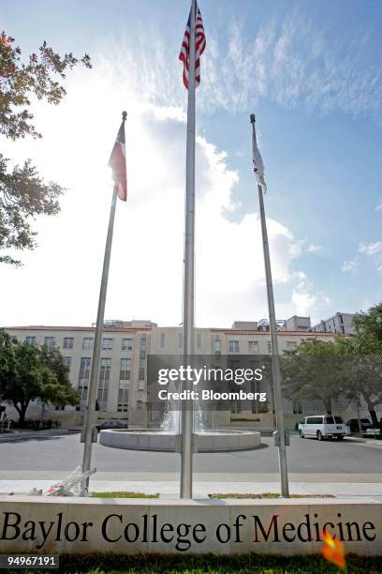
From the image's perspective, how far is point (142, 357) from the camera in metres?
56.9

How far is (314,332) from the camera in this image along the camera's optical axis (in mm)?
61125

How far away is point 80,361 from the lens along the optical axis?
5891 cm

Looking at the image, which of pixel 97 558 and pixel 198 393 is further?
pixel 198 393

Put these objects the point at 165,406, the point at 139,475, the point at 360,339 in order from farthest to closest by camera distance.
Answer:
the point at 165,406
the point at 360,339
the point at 139,475

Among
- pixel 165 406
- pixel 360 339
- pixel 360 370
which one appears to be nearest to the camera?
pixel 360 339

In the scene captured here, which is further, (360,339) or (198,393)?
(198,393)

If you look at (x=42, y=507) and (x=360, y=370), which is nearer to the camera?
(x=42, y=507)

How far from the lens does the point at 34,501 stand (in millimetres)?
4453

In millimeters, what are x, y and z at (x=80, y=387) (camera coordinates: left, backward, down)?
(17246, -56688, 15779)

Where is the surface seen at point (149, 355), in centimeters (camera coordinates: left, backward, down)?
(629, -5459, 1039)

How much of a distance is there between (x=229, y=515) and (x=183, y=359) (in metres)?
2.64

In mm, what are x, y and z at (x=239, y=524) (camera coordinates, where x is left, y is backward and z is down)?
(-607, -4555, 2990)

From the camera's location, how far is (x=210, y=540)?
446 cm

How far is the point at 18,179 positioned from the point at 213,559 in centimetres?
939

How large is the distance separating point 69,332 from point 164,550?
59.6m

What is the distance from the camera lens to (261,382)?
55906 millimetres

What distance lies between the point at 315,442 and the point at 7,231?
23.9 metres

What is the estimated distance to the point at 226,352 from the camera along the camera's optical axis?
188 feet

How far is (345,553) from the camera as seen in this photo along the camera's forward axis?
4.47m

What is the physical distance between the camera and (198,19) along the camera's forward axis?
29.9 feet

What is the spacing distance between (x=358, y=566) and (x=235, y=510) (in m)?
1.47

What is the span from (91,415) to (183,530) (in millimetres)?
4047
